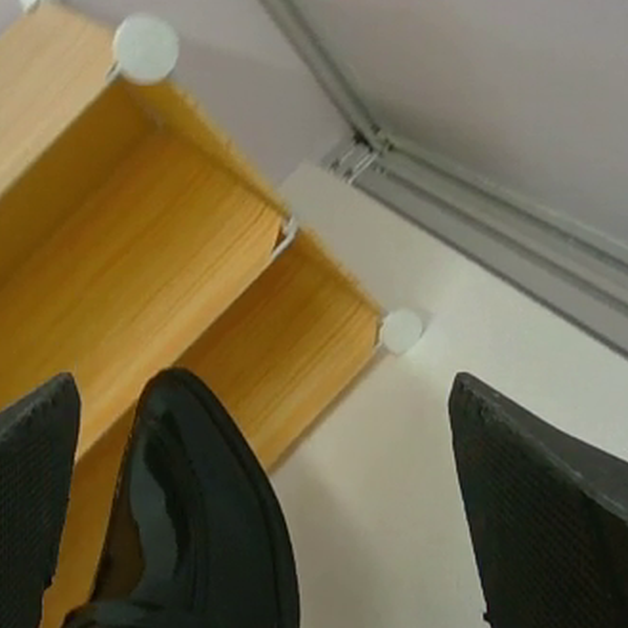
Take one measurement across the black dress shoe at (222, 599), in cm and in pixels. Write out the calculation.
Actual size ~ 9.4 cm
Opposite edges: (104, 555), (296, 627)
Apparent size = sqrt((296 - 104)**2 + (627 - 555)**2) = 205 px
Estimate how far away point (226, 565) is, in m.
0.327
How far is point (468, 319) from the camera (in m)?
0.582
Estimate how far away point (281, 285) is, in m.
0.708
